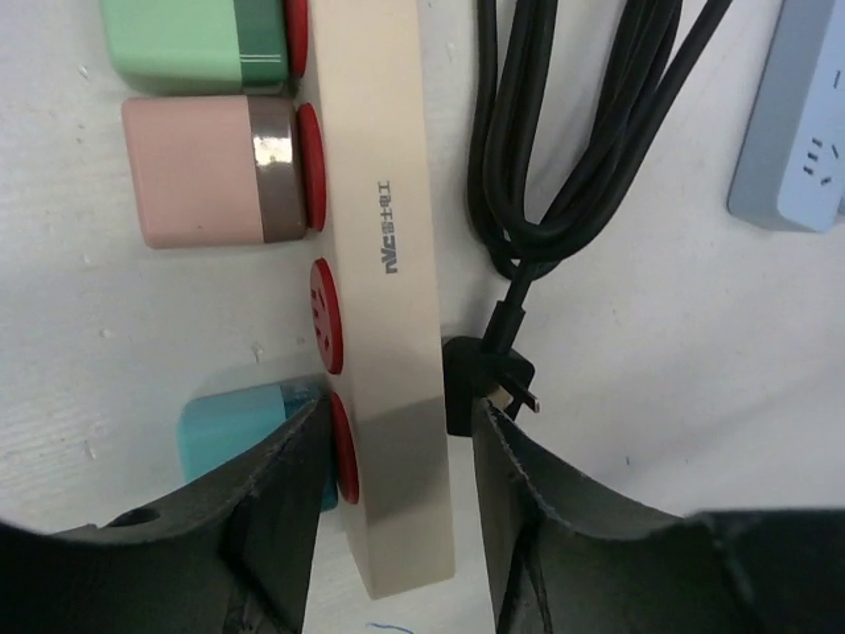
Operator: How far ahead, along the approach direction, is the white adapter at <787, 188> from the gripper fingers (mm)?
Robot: About 114 mm, forward only.
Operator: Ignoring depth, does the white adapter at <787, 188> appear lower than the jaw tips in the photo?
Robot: No.
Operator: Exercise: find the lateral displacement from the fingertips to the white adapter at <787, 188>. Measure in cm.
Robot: It's 16.8 cm right.
